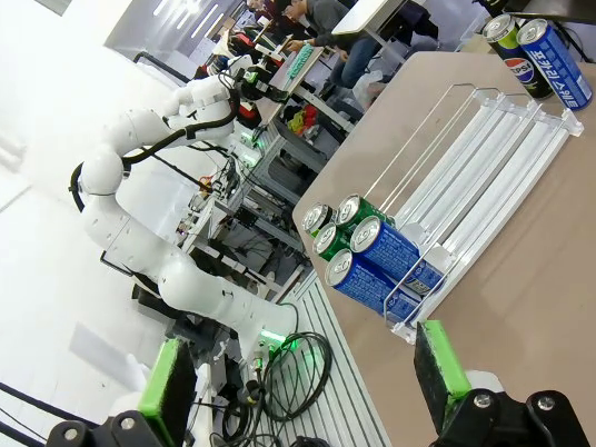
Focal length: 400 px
Prompt: How far from the camera would you say the spot at pixel (367, 242) is? Use a full sentence.
Response: Measured from the camera, the spot at pixel (367, 242) is 47.1 centimetres away.

Prompt: How far is the spot at pixel (290, 438) to the spot at pixel (449, 80)? Use a full sentence.
Response: The vector from the spot at pixel (290, 438) to the spot at pixel (449, 80) has a length of 87.8 centimetres.

Prompt: Which is closer to where the photo was taken from, the spot at pixel (449, 80) or the spot at pixel (343, 195)? Use a full sentence.
Response: Of the two, the spot at pixel (449, 80) and the spot at pixel (343, 195), the one nearest the camera is the spot at pixel (449, 80).

